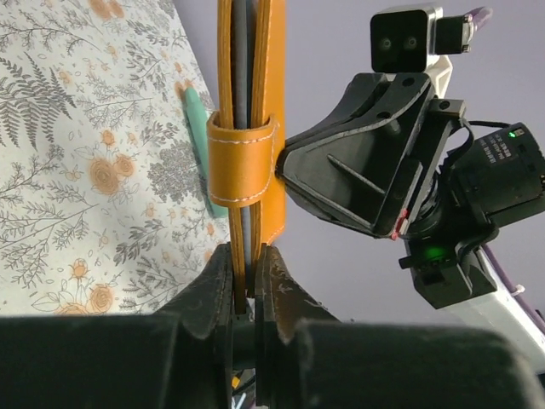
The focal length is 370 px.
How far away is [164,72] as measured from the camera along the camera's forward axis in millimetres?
611

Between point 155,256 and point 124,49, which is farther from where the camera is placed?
point 124,49

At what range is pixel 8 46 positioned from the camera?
354mm

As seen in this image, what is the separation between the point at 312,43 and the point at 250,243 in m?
0.662

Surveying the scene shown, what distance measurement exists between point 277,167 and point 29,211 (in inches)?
10.66

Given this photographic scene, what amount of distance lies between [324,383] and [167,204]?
19.90 inches

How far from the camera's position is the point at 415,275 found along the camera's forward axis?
32.4 cm

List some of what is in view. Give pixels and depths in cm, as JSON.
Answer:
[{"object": "orange covers", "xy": [269, 103], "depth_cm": 10.7}]

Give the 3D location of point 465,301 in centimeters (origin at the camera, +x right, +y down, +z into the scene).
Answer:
(17.7, 8.9, 34.3)

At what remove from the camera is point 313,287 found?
813mm

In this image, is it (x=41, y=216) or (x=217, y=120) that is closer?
(x=217, y=120)

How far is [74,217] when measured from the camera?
0.364 meters

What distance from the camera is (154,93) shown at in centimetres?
56.5

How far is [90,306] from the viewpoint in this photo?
35.2 cm

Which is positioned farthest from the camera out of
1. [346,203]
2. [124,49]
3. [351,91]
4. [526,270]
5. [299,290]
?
[526,270]

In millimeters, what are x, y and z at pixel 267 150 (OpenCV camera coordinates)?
(-1, -15, 105)

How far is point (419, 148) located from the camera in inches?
9.16

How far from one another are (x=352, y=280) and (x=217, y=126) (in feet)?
2.407
